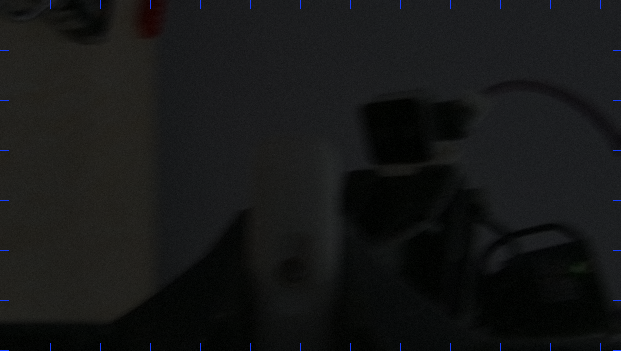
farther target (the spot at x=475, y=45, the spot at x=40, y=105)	the spot at x=475, y=45
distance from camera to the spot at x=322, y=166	0.110 metres
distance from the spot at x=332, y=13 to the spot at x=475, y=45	0.222 metres
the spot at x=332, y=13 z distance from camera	0.870 metres
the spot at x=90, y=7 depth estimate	0.560 metres
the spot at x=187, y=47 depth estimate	0.878 metres
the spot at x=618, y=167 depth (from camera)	0.839 metres
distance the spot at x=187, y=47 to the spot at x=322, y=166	0.818 metres
